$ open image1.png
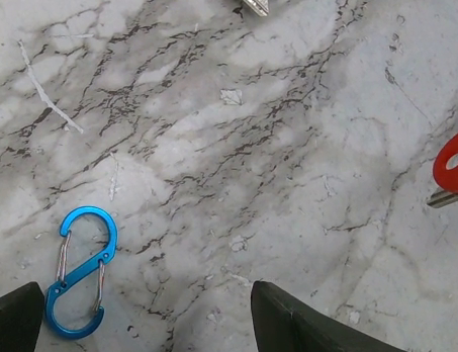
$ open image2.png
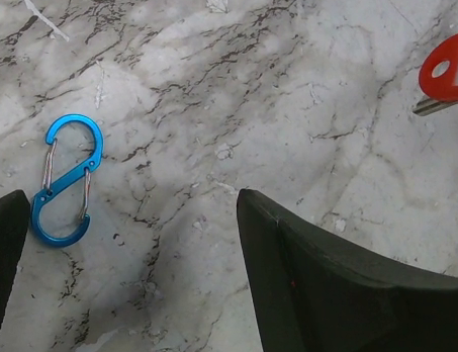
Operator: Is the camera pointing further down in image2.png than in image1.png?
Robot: yes
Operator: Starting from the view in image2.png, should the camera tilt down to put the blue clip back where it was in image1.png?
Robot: no
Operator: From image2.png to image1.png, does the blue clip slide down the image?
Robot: yes
